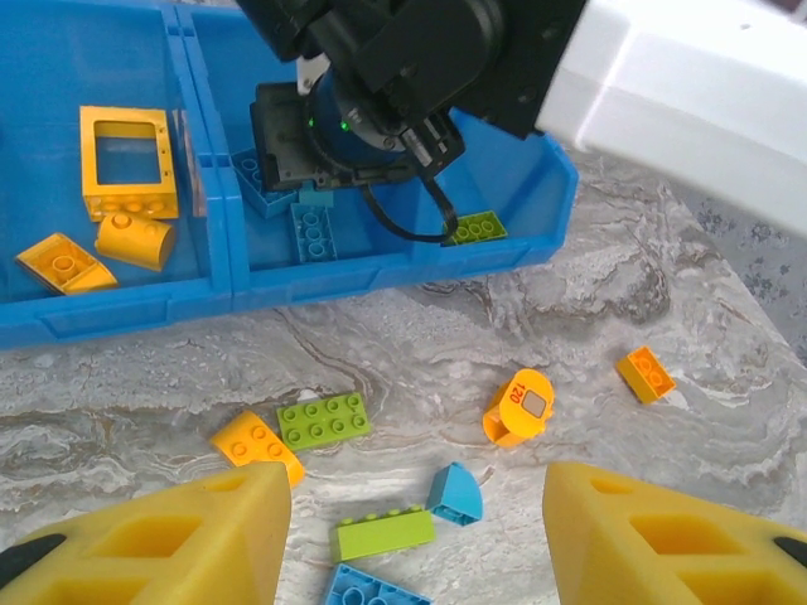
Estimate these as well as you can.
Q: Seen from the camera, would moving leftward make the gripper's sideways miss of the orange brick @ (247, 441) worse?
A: no
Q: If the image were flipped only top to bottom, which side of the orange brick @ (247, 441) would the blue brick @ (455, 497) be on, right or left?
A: right
